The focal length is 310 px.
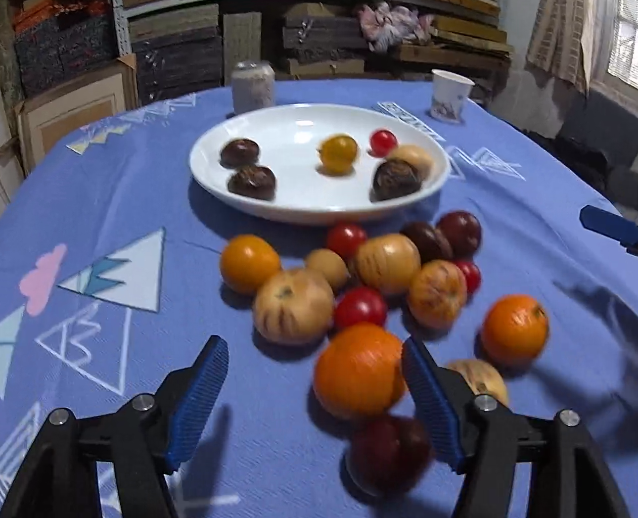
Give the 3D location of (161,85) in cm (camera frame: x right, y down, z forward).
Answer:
(-70.2, -78.2, 110.3)

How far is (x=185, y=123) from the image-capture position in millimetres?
437

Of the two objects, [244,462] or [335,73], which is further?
[335,73]

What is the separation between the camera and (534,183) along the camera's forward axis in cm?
34.0

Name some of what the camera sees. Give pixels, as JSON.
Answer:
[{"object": "plate", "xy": [238, 193]}]

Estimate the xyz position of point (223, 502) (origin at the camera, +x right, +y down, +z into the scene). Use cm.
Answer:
(-4.5, 11.7, 11.0)

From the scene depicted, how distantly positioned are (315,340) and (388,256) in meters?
0.064

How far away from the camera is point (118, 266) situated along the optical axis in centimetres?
21.7

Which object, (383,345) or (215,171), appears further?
(215,171)

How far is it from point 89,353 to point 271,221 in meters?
0.177

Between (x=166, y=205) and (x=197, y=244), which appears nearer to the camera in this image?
(x=197, y=244)

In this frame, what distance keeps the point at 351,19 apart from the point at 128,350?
1.521 m

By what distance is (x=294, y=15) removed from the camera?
3.521 feet

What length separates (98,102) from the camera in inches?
37.02

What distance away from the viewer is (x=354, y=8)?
1.141 meters

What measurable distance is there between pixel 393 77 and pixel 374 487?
5.339 feet

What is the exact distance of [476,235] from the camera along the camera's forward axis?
8.39 inches

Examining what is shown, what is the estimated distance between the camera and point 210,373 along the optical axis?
0.096 metres
